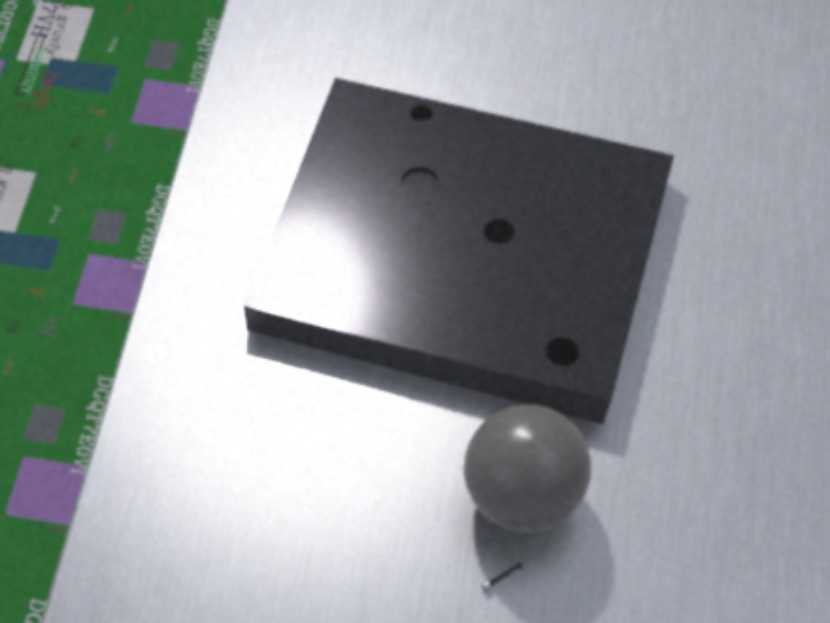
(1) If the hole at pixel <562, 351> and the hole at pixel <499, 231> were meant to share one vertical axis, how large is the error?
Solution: 7.4 cm
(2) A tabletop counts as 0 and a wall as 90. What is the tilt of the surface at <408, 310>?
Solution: 0°
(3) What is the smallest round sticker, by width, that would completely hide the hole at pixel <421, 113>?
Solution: 1.2 cm
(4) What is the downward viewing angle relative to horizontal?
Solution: 58°
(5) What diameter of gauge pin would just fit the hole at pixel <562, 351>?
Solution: 1.6 cm
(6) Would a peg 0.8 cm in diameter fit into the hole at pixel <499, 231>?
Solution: Yes
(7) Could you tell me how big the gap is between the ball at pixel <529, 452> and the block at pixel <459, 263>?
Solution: 1.9 cm
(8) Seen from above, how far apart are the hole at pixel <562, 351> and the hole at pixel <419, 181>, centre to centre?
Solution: 11.9 cm
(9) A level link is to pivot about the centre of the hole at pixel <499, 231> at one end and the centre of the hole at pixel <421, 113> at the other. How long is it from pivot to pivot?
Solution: 8.3 cm
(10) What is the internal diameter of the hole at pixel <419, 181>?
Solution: 1.9 cm
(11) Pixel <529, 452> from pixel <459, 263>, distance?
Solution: 12.6 cm
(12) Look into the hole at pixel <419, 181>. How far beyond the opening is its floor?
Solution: 0.3 cm
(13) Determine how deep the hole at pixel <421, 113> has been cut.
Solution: 0.7 cm
